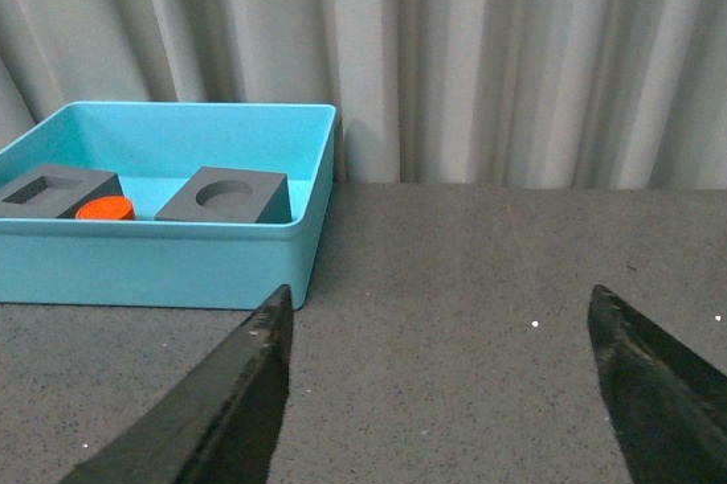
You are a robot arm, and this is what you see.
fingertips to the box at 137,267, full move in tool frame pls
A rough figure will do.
Left by 219 millimetres, down by 215 millimetres and forward by 267 millimetres.
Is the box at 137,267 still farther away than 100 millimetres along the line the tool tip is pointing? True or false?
True.
